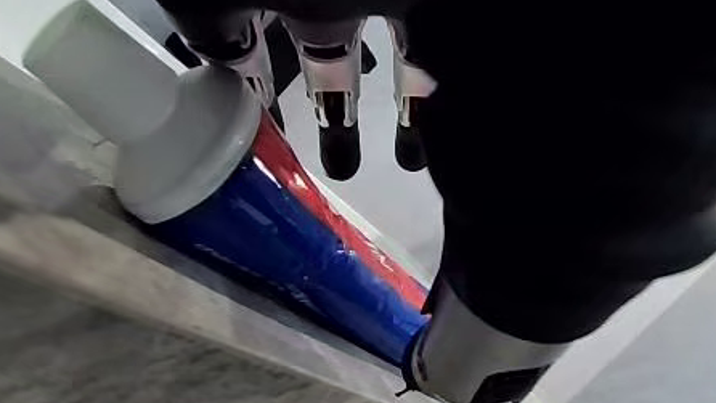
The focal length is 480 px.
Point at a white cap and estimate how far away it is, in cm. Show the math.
Pixel: (89, 61)
Endpoints: (73, 108), (133, 40)
Size in pixels = sqrt((133 - 73)^2 + (108 - 40)^2) = 91 px
Actual size ≈ 1.7 cm
Depth = focal length * actual size / size in pixels = 480 * 1.7 / 91 = 9.0 cm
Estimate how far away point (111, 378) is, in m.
0.068
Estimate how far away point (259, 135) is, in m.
0.102
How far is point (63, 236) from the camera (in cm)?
6.7
